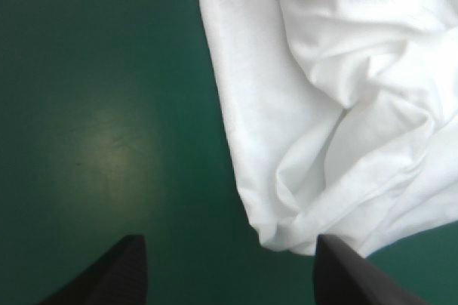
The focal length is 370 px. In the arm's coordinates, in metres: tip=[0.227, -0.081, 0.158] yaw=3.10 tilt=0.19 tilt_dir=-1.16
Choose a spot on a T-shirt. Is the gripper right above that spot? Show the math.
T-shirt: pixel (330, 113)
Where the gripper would land: (243, 194)
Error right in the image ≈ 0.043 m
Error up in the image ≈ 0.041 m
Image right, in the arm's axes = (cos(yaw), sin(yaw)) = (cos(3.10), sin(3.10)) = (-0.999, 0.042)
Image up, in the arm's axes = (-sin(yaw), cos(yaw)) = (-0.042, -0.999)
Move = error right × image right + error up × image up = 0.043 × (-0.999, 0.042) + 0.041 × (-0.042, -0.999) = (-0.045, -0.039) m
Target = tip + move = (0.227, -0.081) + (-0.045, -0.039) = (0.182, -0.120) m
Distance to move = √((-0.045)² + (-0.039)²) = 0.060 m
Lined up (within 0.02 m)? 0.060 ≥ 0.02, so no
